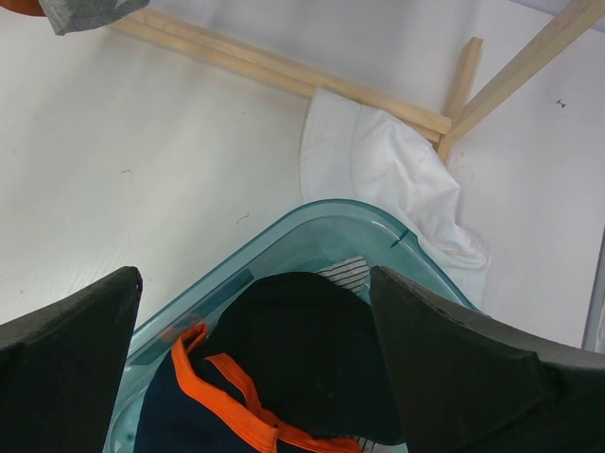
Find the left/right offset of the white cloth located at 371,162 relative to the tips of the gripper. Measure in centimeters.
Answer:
right by 11.9 cm
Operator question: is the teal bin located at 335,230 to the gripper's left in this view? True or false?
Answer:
false
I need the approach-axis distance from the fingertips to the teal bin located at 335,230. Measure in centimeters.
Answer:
approximately 14.4 cm
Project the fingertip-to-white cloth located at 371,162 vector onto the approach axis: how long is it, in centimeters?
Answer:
approximately 23.3 cm
